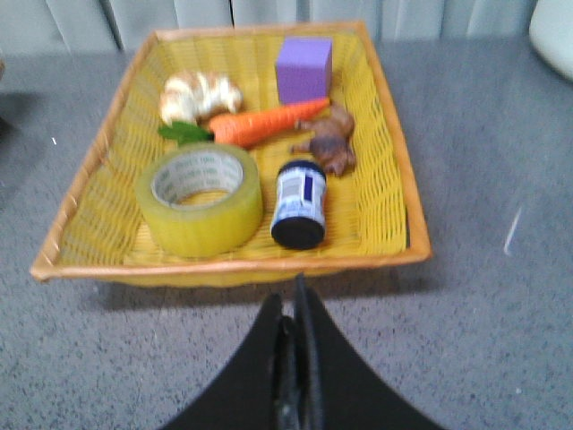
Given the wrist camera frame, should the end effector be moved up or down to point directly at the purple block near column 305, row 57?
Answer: up
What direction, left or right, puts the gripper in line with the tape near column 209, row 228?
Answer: left
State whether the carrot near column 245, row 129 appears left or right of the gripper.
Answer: left
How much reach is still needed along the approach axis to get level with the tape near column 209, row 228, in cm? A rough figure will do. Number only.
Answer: 24
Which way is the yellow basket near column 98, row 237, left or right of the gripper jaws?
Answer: left
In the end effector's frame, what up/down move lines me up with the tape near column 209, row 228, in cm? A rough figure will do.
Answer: 8 down
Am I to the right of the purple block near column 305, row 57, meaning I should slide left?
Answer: no
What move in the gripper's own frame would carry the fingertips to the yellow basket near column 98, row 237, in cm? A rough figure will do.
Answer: 16 left / 9 down / 24 forward
